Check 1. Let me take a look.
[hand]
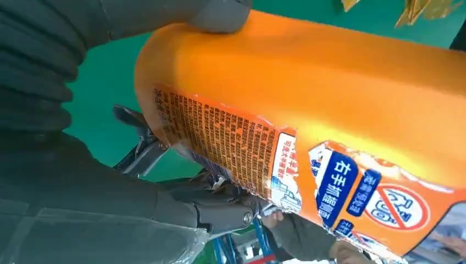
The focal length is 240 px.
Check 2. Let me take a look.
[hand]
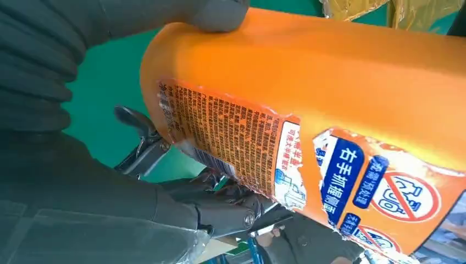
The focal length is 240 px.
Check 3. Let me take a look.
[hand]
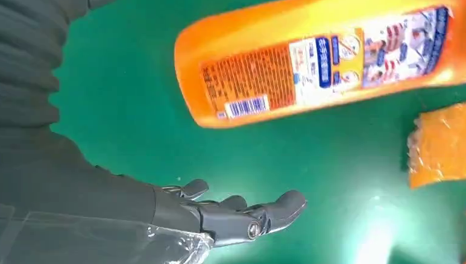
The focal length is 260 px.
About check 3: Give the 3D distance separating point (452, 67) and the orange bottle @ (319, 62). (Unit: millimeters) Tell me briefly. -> 106 millimetres
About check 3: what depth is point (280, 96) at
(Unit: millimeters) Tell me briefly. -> Estimated at 215 millimetres.
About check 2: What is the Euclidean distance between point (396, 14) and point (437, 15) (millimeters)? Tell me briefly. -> Estimated: 78 millimetres.
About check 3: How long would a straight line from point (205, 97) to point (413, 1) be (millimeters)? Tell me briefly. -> About 166 millimetres apart.
